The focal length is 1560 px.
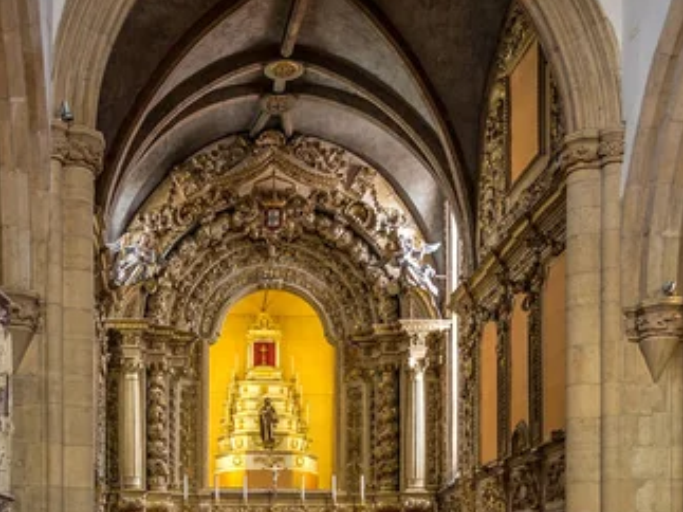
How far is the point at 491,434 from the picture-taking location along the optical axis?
20.3 metres

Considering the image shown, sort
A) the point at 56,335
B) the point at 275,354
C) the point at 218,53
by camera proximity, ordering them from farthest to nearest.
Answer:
1. the point at 275,354
2. the point at 218,53
3. the point at 56,335

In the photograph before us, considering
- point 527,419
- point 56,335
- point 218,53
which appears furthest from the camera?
point 218,53

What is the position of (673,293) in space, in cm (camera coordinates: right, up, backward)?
(277, -31, -1302)

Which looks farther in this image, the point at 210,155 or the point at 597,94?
the point at 210,155

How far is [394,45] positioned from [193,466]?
8091 millimetres

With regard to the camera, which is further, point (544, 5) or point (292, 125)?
point (292, 125)

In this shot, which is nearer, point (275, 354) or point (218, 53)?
point (218, 53)

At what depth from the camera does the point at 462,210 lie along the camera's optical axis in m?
22.1

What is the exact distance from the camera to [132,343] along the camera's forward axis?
24.1m

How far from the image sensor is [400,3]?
2021 centimetres

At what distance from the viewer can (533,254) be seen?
17873 mm

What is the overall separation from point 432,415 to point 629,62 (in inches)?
465

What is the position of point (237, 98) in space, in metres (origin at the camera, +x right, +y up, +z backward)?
(-1.56, 2.38, -23.64)

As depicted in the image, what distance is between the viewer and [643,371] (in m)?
13.2

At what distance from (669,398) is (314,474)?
1321 centimetres

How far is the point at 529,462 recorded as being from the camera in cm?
1749

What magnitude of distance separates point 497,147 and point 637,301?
740 cm

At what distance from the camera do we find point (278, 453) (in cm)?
2544

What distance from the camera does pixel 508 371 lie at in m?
19.3

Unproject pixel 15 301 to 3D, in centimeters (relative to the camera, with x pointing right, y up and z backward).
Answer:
(-254, -35, -1220)

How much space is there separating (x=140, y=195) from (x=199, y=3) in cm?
550

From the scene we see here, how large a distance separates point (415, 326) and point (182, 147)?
4669 millimetres
